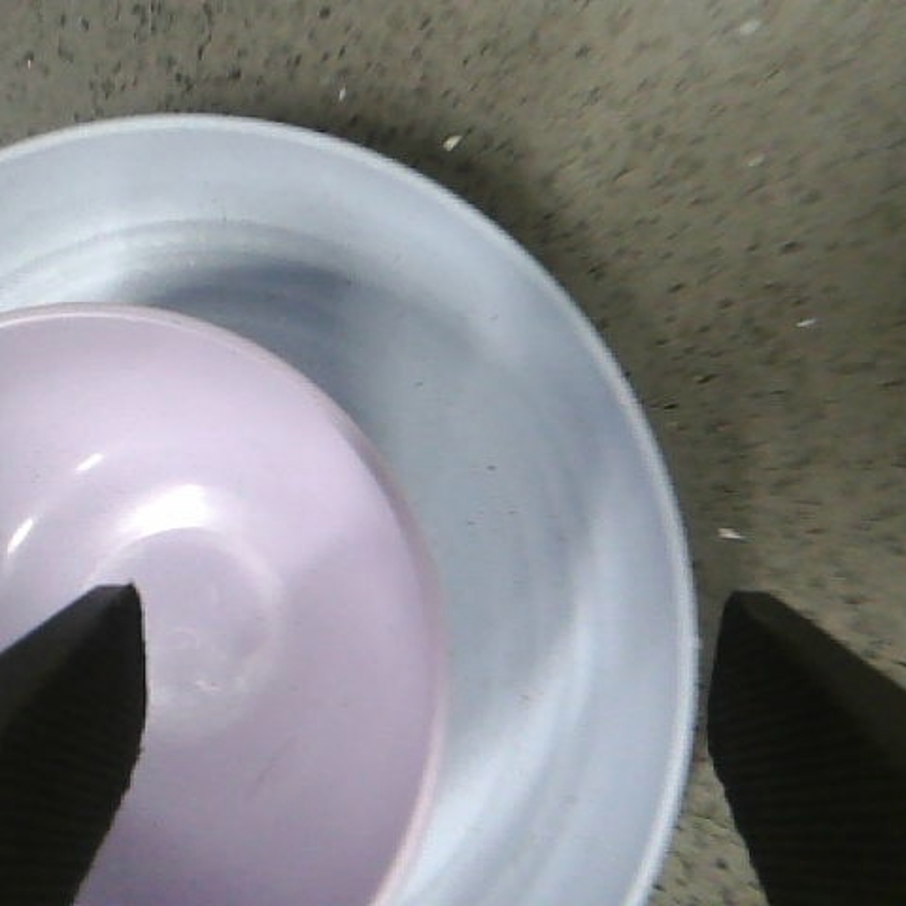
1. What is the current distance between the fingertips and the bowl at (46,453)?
13.3 centimetres.
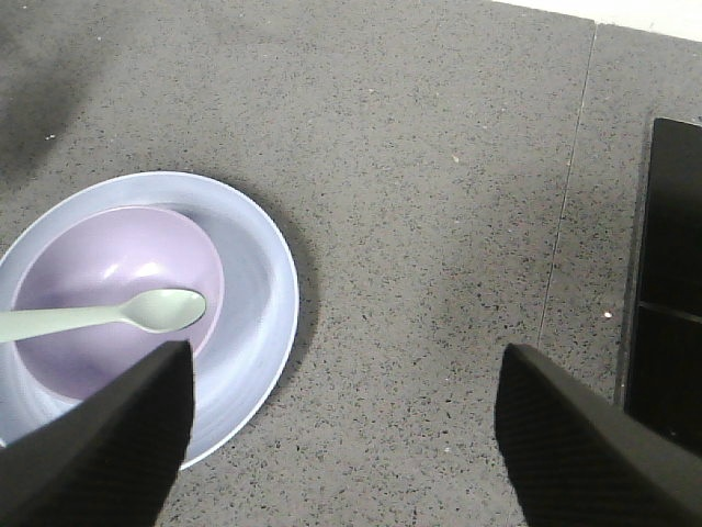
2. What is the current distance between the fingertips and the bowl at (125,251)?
34.3 centimetres.
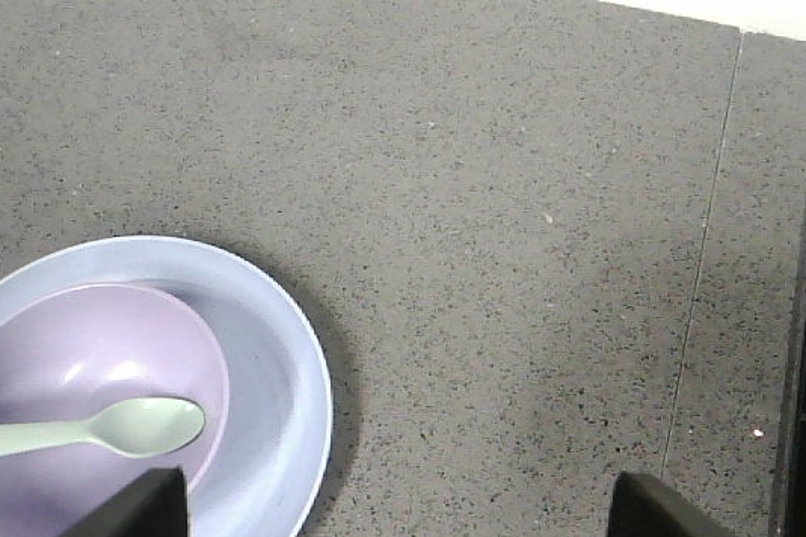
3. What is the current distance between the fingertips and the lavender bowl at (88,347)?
34.2 centimetres.
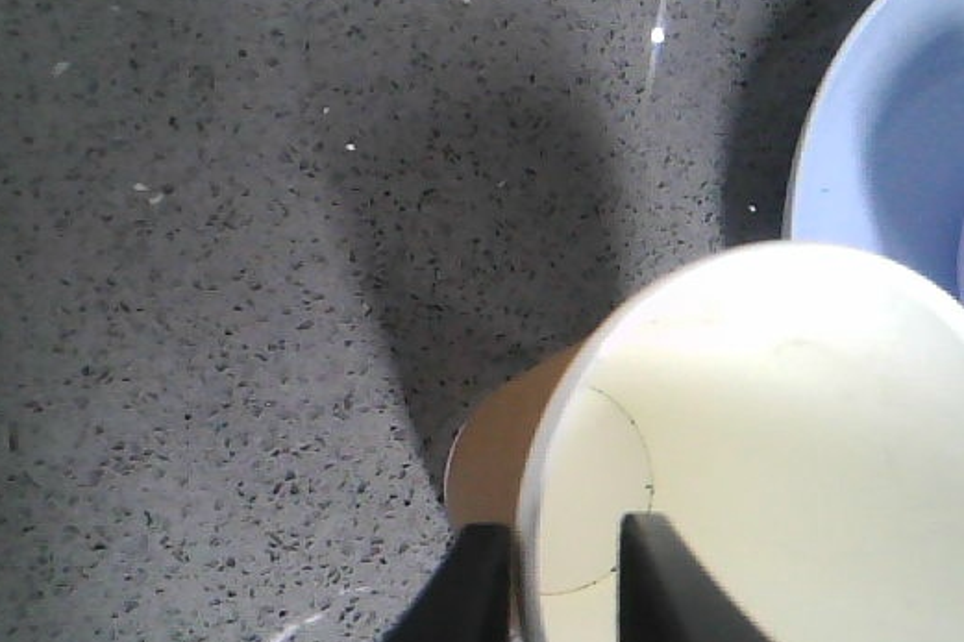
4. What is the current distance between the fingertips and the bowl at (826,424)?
7.8 centimetres.
